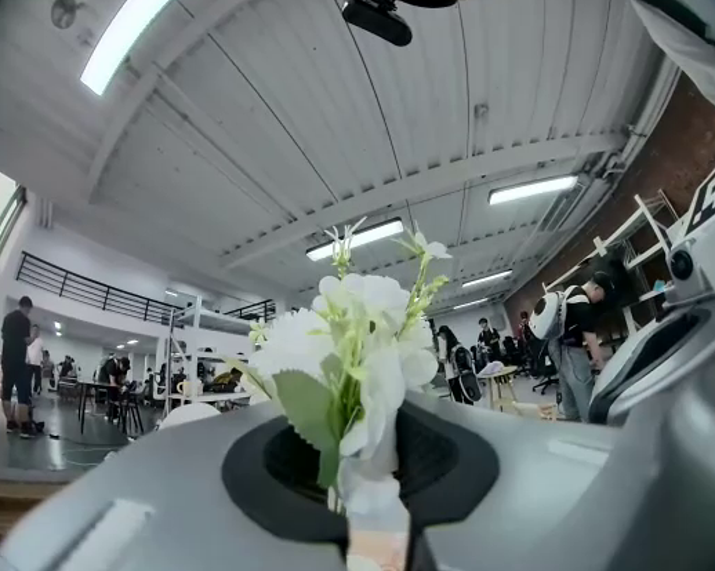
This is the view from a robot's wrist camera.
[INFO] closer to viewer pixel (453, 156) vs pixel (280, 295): Pixel (453, 156).
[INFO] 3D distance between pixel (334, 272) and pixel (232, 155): 8.7 feet.
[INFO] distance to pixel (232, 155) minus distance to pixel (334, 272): -7.9 feet.
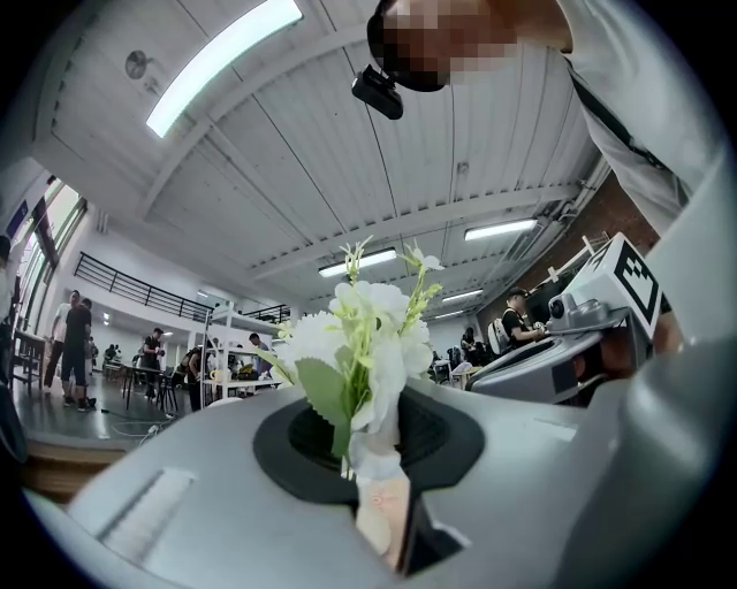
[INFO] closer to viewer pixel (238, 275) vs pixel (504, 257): Pixel (238, 275).
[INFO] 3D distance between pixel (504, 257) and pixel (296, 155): 13.8 feet.
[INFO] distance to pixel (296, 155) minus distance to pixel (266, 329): -4.4 feet.
